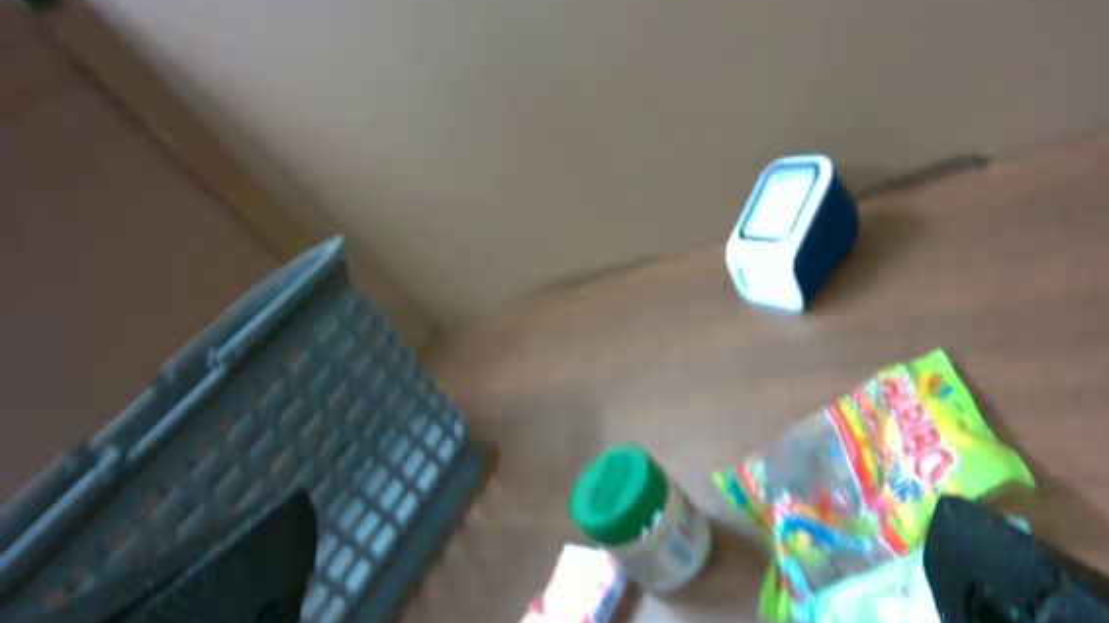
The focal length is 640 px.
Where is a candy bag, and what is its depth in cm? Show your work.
Position in the image: (837, 490)
Endpoints: (771, 541), (978, 414)
Span in pixels = sqrt((978 - 771)**2 + (541 - 414)**2) = 243 px
Actual span ~ 14.0 cm
Distance = focal length * actual span / span in pixels = 640 * 14.0 / 243 = 36.9 cm
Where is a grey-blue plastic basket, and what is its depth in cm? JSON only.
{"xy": [294, 400], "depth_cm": 55.1}
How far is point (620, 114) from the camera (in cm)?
69.5
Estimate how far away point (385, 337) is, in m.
0.625
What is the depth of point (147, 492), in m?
0.467
